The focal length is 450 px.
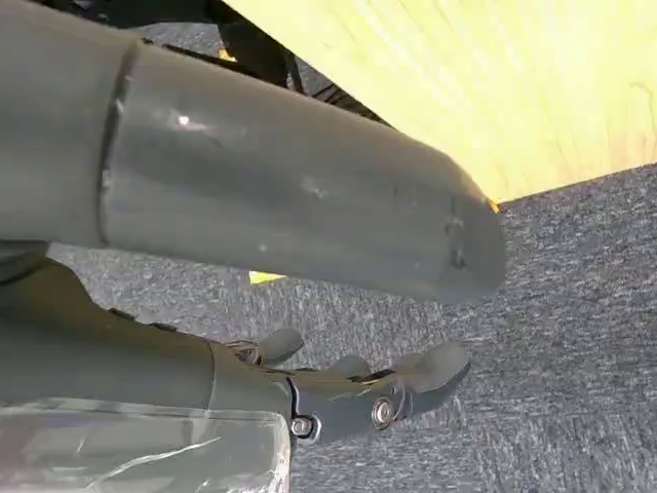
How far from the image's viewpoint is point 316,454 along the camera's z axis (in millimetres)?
815

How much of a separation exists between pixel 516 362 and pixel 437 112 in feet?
1.442

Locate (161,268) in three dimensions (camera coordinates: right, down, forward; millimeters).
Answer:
(-402, 54, 1093)

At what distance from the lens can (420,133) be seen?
389 millimetres

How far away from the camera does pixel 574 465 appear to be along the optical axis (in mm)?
589

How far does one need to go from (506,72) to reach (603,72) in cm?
8.2

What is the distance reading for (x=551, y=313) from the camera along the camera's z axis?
2.024 ft

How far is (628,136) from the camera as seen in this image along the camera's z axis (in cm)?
45.6

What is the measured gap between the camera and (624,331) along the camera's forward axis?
1.861 feet

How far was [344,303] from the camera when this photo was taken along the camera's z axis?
808mm

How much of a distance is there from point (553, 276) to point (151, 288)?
90.1 cm

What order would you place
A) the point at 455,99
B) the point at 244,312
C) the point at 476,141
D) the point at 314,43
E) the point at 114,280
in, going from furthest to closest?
the point at 114,280
the point at 244,312
the point at 476,141
the point at 455,99
the point at 314,43

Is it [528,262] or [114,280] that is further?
[114,280]

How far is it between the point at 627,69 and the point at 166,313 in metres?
1.005

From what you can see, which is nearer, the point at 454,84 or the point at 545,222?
the point at 454,84

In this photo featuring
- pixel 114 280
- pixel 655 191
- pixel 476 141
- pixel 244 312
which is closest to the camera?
pixel 476 141

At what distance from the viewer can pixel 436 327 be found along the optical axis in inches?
27.91

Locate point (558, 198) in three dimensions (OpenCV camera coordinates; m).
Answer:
(0.332, -0.069, 0.622)

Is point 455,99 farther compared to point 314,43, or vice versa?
point 455,99

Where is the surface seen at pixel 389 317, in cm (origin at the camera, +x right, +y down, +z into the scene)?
(10.5, 12.2, 75.6)

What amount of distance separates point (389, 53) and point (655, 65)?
21.9 centimetres

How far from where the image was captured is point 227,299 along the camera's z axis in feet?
3.165

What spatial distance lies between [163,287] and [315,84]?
0.592 m
